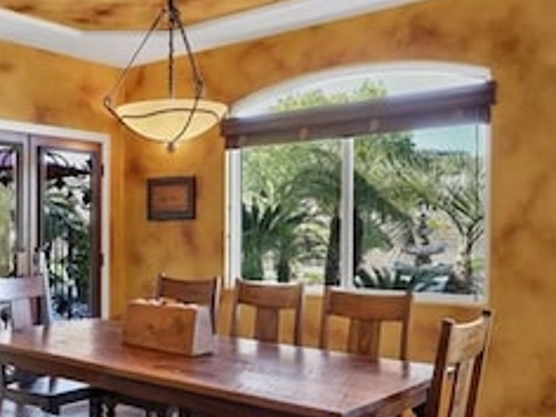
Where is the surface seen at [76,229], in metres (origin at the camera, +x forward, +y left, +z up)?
(5.66, 1.66, -0.17)

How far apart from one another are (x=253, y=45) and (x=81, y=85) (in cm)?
144

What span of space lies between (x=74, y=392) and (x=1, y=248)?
6.50 ft

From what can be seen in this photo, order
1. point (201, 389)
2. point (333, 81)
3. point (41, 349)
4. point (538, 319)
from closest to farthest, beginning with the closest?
point (201, 389), point (41, 349), point (538, 319), point (333, 81)

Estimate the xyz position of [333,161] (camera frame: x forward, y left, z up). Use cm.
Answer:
(513, -33, 32)

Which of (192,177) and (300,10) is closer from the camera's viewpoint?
(300,10)

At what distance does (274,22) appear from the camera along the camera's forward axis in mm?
5058

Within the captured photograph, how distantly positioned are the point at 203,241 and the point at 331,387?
3.15m

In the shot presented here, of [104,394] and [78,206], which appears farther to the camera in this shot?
[78,206]

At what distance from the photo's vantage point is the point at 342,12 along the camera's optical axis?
494 cm

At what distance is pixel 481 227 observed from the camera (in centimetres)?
459

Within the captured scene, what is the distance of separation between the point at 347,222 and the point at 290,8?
4.77 feet

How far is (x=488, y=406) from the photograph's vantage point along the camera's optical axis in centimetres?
447

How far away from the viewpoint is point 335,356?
324cm

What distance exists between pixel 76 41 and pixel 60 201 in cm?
127

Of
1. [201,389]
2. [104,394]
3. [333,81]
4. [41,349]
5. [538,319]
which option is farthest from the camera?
[333,81]

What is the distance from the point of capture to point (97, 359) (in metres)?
2.86

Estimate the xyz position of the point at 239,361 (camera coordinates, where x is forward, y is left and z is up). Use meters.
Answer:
(3.01, 0.17, -0.64)

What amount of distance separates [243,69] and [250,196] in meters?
0.95

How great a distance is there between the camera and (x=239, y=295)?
395 centimetres

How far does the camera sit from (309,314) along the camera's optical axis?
501 centimetres

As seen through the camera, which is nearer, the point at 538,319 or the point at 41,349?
the point at 41,349

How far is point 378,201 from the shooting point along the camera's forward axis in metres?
4.94
